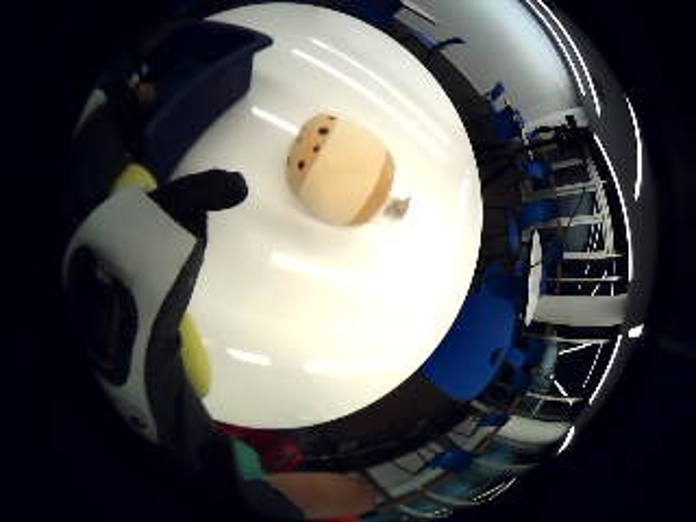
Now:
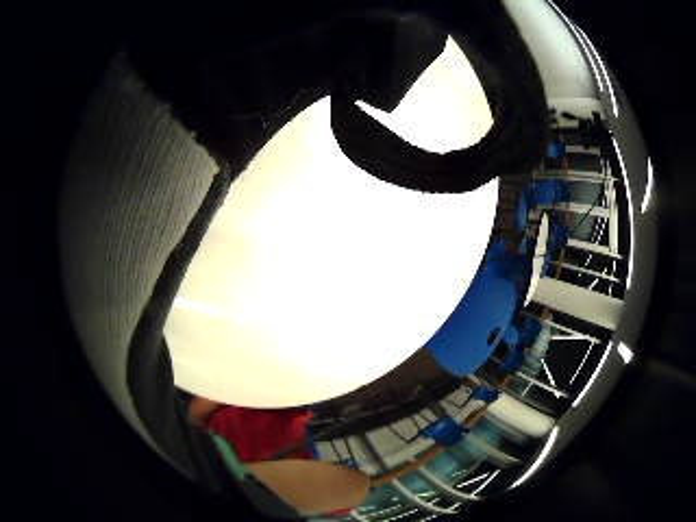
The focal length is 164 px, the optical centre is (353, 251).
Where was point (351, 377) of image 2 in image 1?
[345, 395]
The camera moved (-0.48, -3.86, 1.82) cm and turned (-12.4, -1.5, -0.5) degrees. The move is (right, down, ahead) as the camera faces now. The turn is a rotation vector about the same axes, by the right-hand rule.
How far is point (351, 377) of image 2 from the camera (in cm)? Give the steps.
Same point in image 1: (345, 395)
Lens distortion: too large to triangulate
Estimated depth ≈ 26.6 cm
